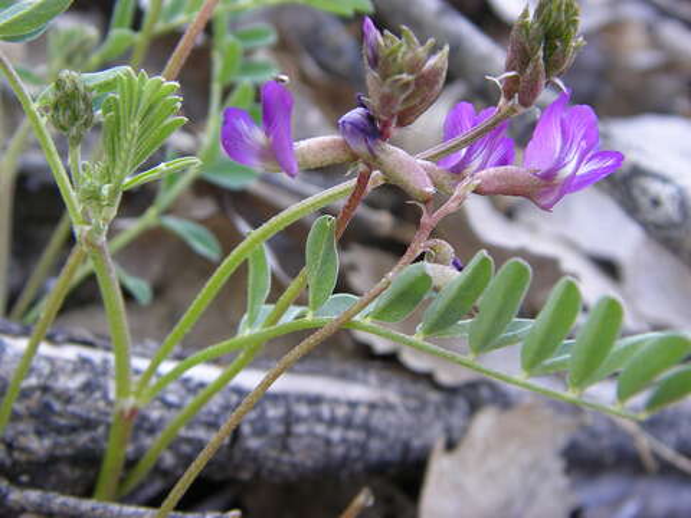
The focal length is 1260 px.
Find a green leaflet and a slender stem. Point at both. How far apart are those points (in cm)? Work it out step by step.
Green leaflet: at (500, 304), depth ≈ 12.4 cm
Slender stem: at (233, 346), depth ≈ 13.0 cm
Gap in the image plane ≈ 2.7 cm
Depth gap = 13.0 - 12.4 = 0.6 cm
Total distance = sqrt(gap in the image plane^2 + depth gap^2) = sqrt(2.7^2 + 0.6^2) = 2.8 cm
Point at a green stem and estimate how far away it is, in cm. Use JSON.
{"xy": [120, 366], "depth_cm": 14.0}
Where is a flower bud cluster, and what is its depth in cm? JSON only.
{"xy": [400, 76], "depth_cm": 11.1}
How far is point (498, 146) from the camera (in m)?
0.128
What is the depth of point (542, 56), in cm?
11.7
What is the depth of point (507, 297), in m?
0.124
